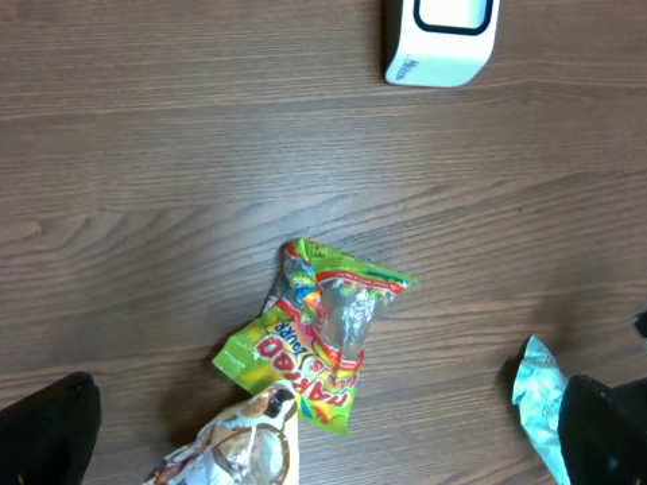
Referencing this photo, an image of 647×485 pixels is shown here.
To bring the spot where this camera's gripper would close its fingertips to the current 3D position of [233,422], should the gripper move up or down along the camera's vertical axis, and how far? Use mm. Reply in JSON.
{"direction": "down", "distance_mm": 105}

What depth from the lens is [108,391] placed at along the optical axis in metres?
0.37

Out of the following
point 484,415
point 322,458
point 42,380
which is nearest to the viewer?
point 42,380

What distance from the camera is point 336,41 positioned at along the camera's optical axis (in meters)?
0.43

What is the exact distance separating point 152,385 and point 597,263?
46.9 centimetres

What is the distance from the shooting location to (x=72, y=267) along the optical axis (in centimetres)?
37.3

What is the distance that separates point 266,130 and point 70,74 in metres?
0.17

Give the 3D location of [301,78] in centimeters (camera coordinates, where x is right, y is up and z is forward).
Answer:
(-2.1, 15.7, 41.9)

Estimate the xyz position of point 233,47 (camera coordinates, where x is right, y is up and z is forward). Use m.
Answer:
(-0.084, 0.182, 0.408)

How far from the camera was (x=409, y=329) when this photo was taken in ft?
1.40

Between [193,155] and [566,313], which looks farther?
[566,313]

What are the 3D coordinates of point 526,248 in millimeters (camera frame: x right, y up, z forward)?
(213, -6, 457)

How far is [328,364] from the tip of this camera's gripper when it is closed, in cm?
28.4

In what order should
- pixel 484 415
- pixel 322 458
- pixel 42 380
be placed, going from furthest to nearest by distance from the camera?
pixel 484 415
pixel 322 458
pixel 42 380

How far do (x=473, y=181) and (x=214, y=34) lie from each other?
290 mm

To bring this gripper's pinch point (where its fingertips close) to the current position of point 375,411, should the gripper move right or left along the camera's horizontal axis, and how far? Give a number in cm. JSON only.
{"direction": "right", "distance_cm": 5.0}

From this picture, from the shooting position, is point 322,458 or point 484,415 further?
point 484,415

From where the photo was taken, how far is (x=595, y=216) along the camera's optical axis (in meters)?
0.47

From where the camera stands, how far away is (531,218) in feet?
1.51

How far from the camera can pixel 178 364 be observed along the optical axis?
386 millimetres

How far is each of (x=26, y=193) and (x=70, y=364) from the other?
0.15m

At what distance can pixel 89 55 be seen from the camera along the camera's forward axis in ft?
1.26

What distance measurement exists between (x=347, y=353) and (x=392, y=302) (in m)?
0.08

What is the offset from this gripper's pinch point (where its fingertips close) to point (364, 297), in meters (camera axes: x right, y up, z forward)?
(0.035, -0.012, 0.271)

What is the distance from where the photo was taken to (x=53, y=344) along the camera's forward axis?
368 millimetres

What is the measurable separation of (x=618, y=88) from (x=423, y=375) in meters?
0.39

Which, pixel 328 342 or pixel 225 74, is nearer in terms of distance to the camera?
pixel 328 342
